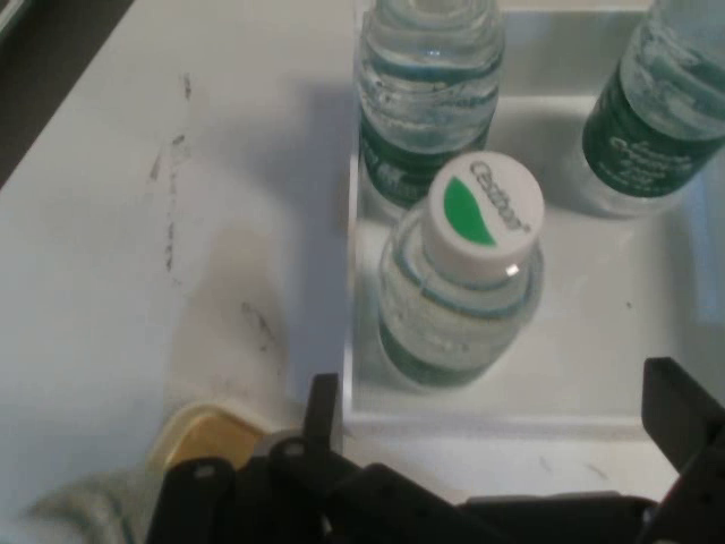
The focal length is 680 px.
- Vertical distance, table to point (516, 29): 6.3cm
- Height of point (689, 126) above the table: 10.1cm
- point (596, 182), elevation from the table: 2.9cm
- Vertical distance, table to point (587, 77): 1.9cm
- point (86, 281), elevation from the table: 0.0cm
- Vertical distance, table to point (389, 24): 15.2cm
